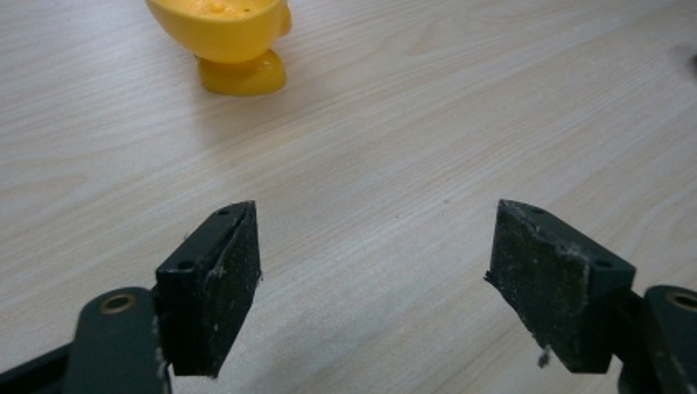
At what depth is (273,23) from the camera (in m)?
0.169

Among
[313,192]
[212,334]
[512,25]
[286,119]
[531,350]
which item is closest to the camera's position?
[212,334]

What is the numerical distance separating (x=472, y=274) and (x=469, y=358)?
35mm

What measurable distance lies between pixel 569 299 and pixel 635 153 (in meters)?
0.188

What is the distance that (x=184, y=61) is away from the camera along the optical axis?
0.754 ft

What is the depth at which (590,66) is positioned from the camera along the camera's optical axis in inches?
10.25

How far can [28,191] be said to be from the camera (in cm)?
16.2

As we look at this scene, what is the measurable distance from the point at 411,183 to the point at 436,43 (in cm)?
14.0

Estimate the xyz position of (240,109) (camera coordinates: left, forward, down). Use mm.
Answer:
(62, 205, -51)

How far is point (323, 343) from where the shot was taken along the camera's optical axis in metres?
0.130

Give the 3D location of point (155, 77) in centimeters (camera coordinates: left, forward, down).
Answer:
(11.9, 21.8, -7.3)

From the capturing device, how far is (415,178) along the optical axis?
0.598ft

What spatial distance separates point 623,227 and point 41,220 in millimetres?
267

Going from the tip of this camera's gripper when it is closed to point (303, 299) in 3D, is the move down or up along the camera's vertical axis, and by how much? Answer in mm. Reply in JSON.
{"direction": "down", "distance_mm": 33}

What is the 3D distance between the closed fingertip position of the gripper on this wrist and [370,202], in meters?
0.057

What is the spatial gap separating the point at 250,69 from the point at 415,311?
155 millimetres

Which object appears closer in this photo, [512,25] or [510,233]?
[510,233]

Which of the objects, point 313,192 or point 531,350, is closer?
point 531,350

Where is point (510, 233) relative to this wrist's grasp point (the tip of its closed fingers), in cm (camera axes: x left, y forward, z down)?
(-3.0, -2.5, 0.2)

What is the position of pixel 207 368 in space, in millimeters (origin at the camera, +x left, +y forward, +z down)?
(27, 69, 33)

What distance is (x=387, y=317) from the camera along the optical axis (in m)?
0.138

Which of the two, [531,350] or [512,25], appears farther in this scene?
[512,25]

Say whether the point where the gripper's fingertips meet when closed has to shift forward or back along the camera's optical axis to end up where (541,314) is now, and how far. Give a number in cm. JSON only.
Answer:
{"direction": "back", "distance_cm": 3.6}

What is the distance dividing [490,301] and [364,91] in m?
0.143

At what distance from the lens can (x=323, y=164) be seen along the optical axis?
7.21 inches

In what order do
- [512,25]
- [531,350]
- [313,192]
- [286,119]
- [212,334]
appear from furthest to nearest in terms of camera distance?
1. [512,25]
2. [286,119]
3. [313,192]
4. [531,350]
5. [212,334]

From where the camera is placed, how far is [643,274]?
0.514ft
